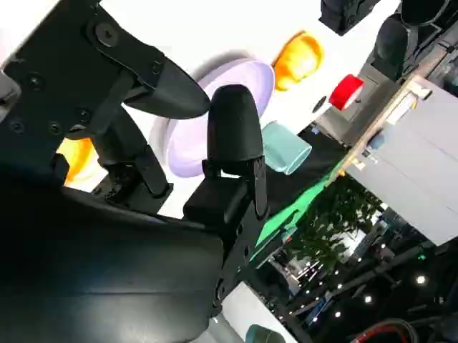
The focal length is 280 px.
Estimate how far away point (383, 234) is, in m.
4.145
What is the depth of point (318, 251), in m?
4.031
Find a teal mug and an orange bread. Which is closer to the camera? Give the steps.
Teal mug: at (285, 152), depth ≈ 56.3 cm
Orange bread: at (297, 58), depth ≈ 40.4 cm
Comparison: 40.4 < 56.3
Closer: orange bread
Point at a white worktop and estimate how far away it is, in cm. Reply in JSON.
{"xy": [215, 28], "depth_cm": 27.8}
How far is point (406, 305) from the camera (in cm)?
399.4
